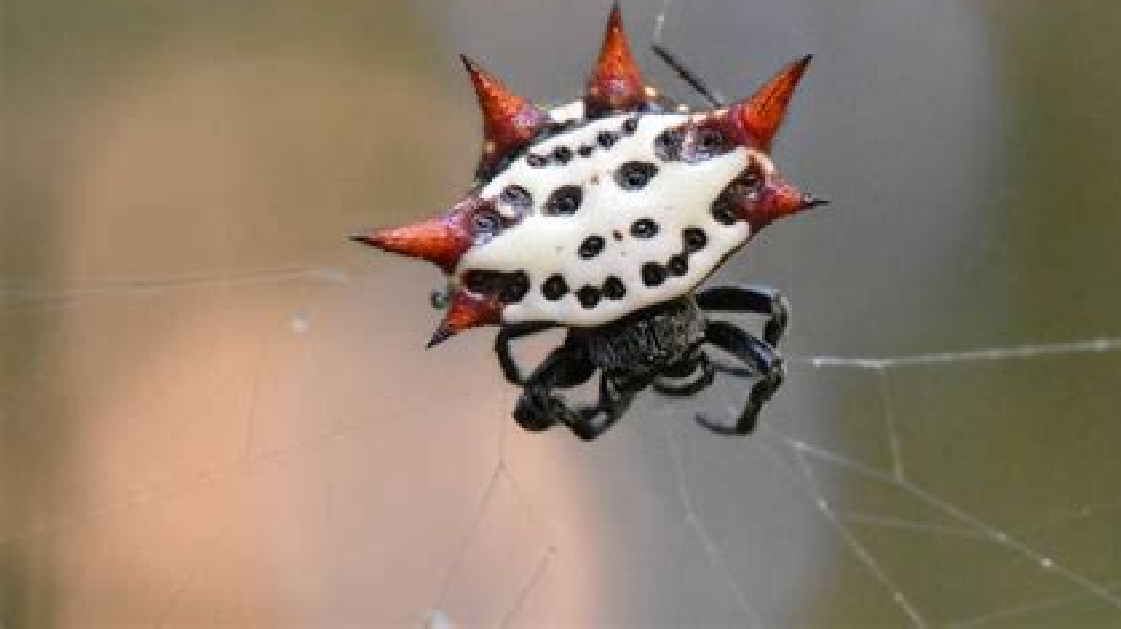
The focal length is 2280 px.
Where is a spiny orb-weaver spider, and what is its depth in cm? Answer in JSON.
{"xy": [616, 239], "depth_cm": 5.8}
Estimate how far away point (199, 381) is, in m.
0.08
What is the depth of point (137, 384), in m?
0.08
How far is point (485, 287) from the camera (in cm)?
5.9
